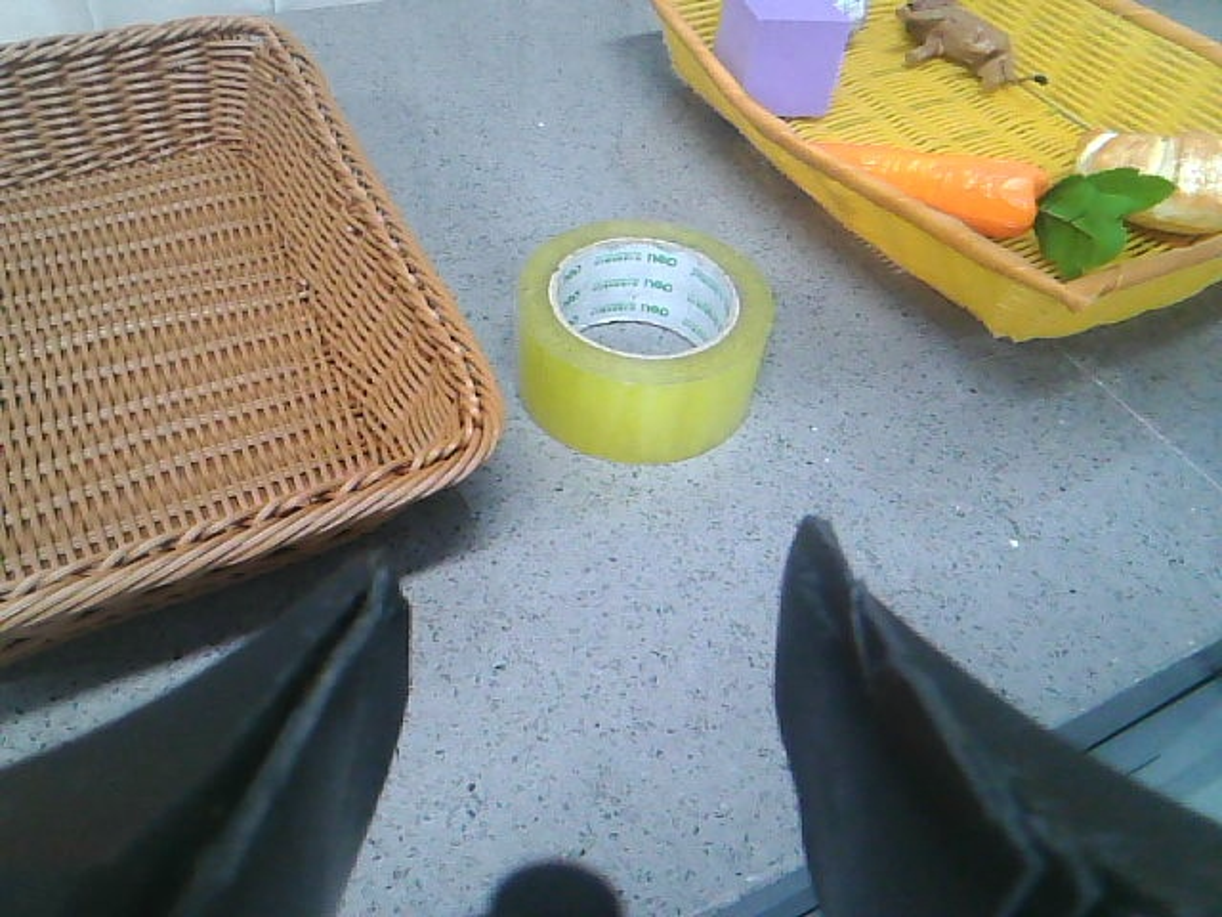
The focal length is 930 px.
> In the camera view, which way is the yellow tape roll from the brown basket at (249, 371): left or right?
right
> Toward the carrot: must the yellow tape roll shift left or right in the frame?
right
> If the robot picked up the yellow basket at (1127, 67), which horizontal direction would it need to carry it to reach the brown basket at (249, 371)?
left
> For reaching the brown basket at (249, 371), does the carrot go up or down in the picture?
down
> camera-relative depth of the yellow basket at (1127, 67) versus the brown basket at (249, 371): farther or closer?
farther
> Quick check: is the yellow tape roll more than 60 millimeters wide? Yes or no?
yes
> Using the brown basket at (249, 371) as the origin, is the yellow basket at (1127, 67) up or down along the image's vertical axis?
up
> From the camera's point of view, does the yellow basket at (1127, 67) need to move closer or farther to get to the yellow tape roll?
closer
